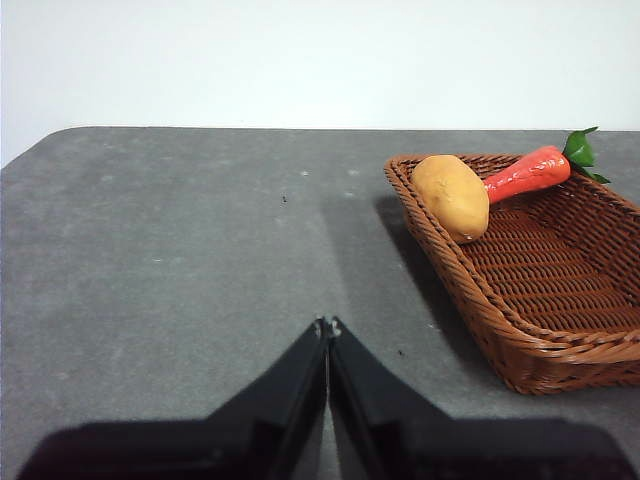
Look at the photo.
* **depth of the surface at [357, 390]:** 9 centimeters
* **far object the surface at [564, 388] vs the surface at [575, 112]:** The surface at [575, 112]
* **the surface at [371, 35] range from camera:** 69 centimeters
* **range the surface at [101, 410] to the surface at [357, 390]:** 22 centimeters
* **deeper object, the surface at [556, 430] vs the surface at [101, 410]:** The surface at [101, 410]
